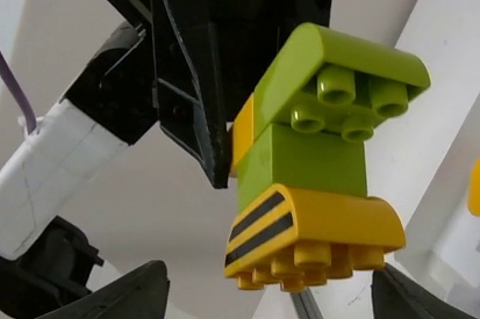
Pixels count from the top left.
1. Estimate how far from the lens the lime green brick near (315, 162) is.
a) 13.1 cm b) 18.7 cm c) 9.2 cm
a
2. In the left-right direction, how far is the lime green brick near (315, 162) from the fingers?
right by 1.4 cm
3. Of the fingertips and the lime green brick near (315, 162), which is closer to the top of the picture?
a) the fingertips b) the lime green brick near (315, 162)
b
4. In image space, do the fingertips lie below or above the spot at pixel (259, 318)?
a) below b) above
b
